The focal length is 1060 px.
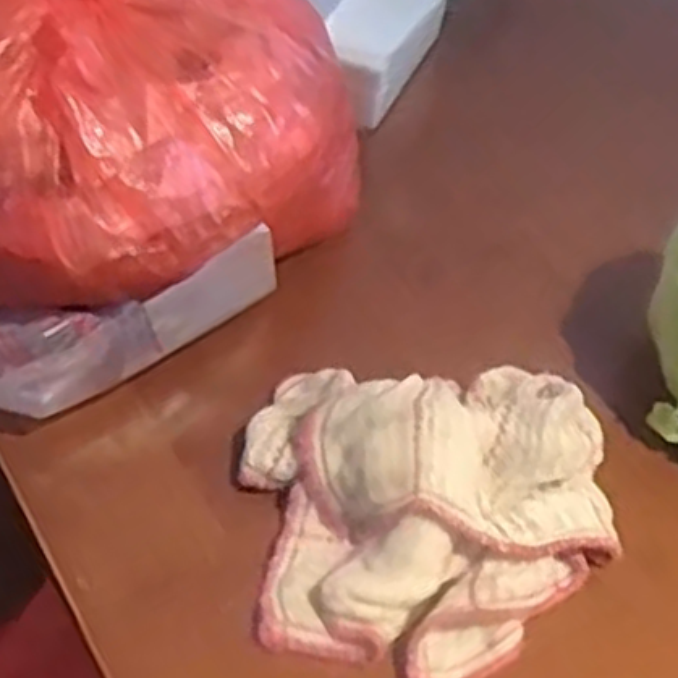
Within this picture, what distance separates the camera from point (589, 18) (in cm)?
73.8

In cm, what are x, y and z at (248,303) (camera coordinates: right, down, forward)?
(-4.4, -1.8, 52.1)

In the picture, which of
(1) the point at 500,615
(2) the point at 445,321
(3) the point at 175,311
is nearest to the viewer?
(1) the point at 500,615

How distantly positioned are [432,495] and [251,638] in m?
0.09

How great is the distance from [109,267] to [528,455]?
0.629 ft

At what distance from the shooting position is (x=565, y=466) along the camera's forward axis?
444 millimetres

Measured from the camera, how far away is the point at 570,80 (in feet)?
2.47

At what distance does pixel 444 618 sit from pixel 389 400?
87mm

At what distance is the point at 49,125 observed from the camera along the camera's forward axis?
42.6 centimetres

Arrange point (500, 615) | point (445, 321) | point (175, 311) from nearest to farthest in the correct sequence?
point (500, 615), point (175, 311), point (445, 321)

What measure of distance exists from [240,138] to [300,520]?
6.51 inches

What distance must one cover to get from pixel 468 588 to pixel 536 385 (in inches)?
3.71

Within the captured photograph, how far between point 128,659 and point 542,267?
307 millimetres

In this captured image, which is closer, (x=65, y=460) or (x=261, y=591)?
(x=261, y=591)

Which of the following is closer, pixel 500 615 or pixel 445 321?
pixel 500 615

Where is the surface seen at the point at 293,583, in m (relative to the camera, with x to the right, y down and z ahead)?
(-0.018, 0.095, 0.426)

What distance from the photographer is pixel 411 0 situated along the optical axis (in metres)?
0.63

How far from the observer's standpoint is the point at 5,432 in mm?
471

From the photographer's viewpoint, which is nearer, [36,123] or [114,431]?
[36,123]

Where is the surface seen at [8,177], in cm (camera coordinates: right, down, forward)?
(-13.7, -6.7, 43.8)

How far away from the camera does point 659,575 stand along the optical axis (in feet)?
1.41

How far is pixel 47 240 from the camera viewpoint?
43.9 cm

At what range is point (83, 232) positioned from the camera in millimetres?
439
